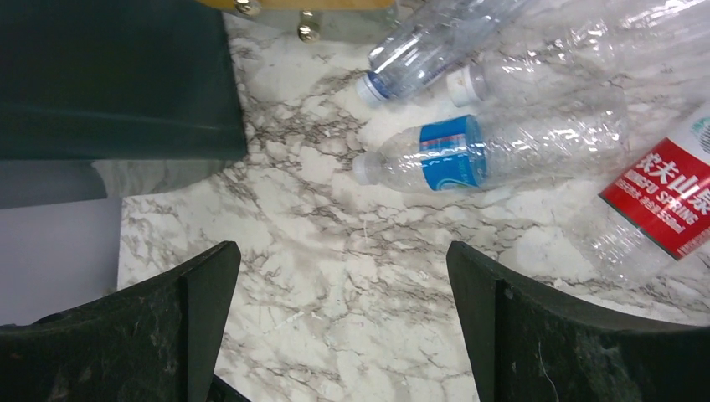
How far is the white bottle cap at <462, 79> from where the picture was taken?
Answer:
It's about 29.4 cm away.
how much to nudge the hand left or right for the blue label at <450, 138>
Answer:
8.1 cm to the right or so.
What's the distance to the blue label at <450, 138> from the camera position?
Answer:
28.6 cm or so.
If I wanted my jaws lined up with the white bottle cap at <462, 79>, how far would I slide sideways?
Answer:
Just about 9.4 cm to the right.
